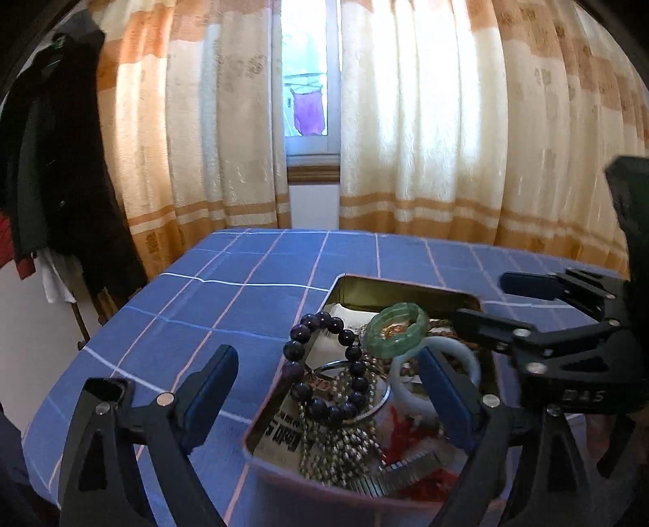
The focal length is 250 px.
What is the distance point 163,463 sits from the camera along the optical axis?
0.130 feet

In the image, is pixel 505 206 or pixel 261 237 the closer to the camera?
pixel 261 237

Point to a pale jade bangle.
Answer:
[474,371]

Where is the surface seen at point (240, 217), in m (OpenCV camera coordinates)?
(-0.267, -0.196, 0.726)

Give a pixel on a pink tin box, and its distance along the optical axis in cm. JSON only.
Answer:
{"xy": [283, 458], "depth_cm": 13.0}

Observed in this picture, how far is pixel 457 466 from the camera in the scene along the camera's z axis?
0.118 meters

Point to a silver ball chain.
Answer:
(345,442)

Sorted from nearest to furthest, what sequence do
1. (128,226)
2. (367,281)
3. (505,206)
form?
(367,281)
(505,206)
(128,226)

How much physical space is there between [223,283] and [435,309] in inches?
10.69

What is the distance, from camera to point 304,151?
0.823 m

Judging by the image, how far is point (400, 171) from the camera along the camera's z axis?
2.133 ft

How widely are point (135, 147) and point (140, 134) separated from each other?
0.169ft

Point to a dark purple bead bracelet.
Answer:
(324, 360)

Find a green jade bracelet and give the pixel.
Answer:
(395, 330)

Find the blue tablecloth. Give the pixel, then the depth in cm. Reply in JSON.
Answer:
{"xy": [243, 292], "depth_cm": 30.6}

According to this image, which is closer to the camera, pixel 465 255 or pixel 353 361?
pixel 353 361

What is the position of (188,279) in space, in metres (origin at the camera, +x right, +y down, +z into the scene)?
(-0.208, 0.000, 0.333)

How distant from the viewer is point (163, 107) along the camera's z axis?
0.591 m

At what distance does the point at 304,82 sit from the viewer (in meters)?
0.738

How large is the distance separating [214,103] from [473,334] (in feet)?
2.673

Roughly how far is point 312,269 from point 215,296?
13.8cm

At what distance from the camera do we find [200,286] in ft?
1.043

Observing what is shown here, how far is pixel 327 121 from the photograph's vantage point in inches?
30.29
